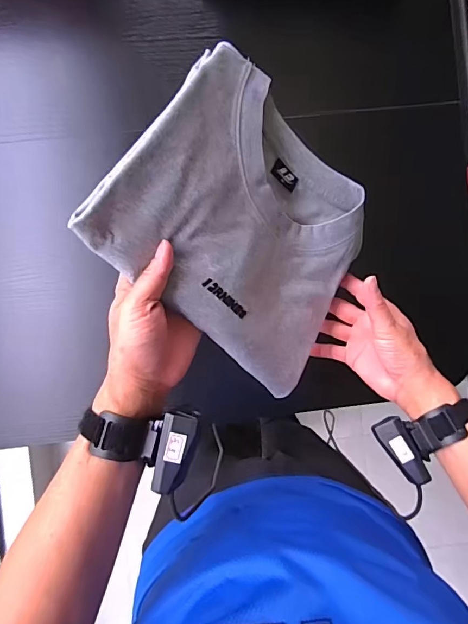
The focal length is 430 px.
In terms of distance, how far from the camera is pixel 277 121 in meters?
0.45

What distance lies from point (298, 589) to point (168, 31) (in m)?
0.71

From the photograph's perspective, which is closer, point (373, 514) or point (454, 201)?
point (373, 514)

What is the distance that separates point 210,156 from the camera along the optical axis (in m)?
0.39

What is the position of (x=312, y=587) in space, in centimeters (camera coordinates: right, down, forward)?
(6.0, 20.3, 33.3)

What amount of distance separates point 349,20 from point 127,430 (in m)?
0.67

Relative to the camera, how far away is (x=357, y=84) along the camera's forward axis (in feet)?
2.21

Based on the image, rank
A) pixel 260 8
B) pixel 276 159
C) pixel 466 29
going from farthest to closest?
1. pixel 466 29
2. pixel 260 8
3. pixel 276 159

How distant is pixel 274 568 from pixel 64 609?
16.2 cm

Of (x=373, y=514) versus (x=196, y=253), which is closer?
(x=196, y=253)

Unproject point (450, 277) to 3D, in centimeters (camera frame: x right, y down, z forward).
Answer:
(34.8, -5.7, 66.9)

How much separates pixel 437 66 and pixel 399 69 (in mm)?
57

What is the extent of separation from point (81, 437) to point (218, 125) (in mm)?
303

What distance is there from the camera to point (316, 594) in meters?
0.33

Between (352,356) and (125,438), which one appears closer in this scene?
(125,438)

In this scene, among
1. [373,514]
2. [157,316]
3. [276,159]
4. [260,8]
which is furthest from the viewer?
[260,8]

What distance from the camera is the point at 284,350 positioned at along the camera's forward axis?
468 millimetres

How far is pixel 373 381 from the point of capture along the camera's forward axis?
508 mm

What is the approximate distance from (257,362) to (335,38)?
550 millimetres

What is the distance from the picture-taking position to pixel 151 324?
358 mm

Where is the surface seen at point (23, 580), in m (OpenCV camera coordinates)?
(-0.154, 0.195, 0.337)

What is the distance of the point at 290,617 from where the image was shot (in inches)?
12.53

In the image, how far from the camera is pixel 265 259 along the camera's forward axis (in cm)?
44.5
